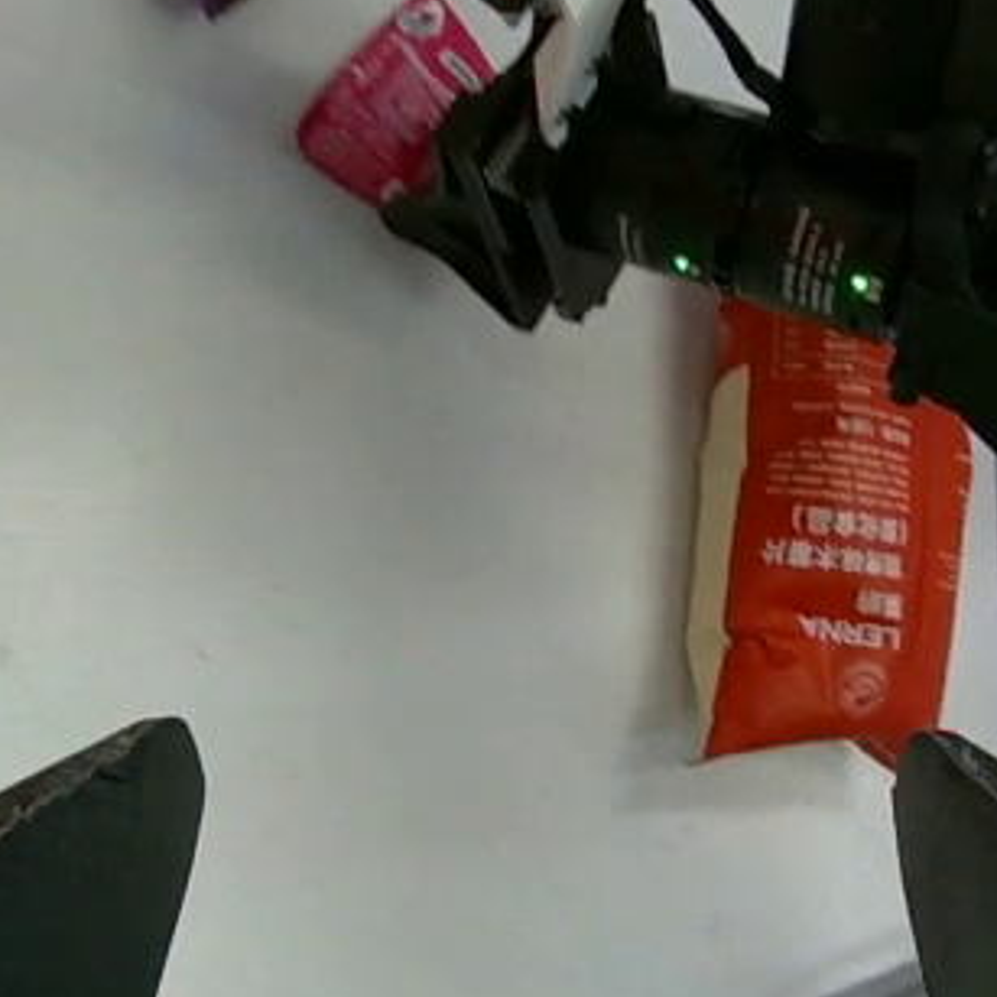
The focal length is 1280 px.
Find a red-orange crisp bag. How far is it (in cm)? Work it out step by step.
Location: (839, 492)
Opposite edges: (701, 526), (959, 557)
Apparent span = √((959 - 701)² + (557 - 526)²) = 260 px
Actual span ≈ 12.6 cm
Distance from the camera = focal length × actual span / apparent span = 1280 × 12.6 / 260 = 62.0 cm
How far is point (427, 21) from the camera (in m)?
0.505
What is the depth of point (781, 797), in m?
0.661
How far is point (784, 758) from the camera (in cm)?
66.5
